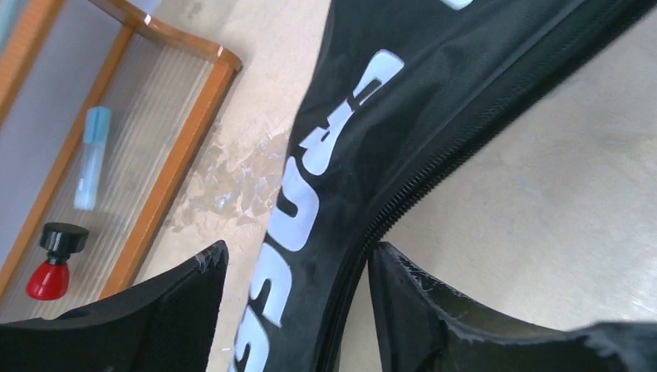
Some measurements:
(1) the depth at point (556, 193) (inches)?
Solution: 9.8
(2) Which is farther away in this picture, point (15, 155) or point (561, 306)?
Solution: point (15, 155)
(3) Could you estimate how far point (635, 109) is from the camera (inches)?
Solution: 9.5
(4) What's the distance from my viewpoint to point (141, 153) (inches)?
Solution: 15.6
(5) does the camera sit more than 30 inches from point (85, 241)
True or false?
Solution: false
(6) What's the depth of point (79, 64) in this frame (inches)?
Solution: 16.5
